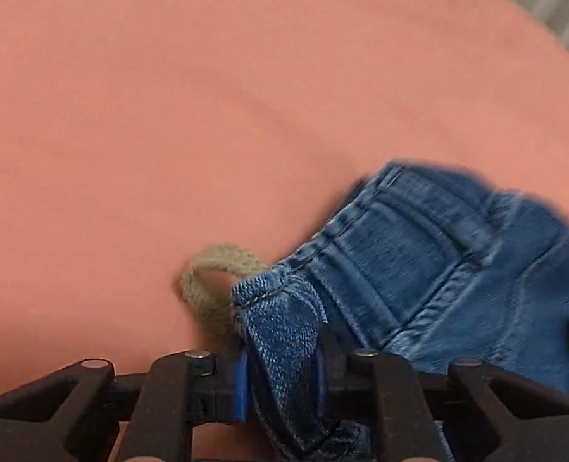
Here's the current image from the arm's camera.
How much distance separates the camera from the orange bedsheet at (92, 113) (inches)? about 8.0 inches
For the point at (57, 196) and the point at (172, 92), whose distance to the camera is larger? the point at (172, 92)
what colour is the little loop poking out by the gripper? It's a tan or khaki colour.
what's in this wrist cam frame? A two-jaw gripper is at a piece of blue denim clothing with a tan loop sticking out, lying on a plain salmon-coloured fabric surface.
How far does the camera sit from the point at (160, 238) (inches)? about 7.1 inches
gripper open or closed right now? Partly open, with fabric between the jaws.
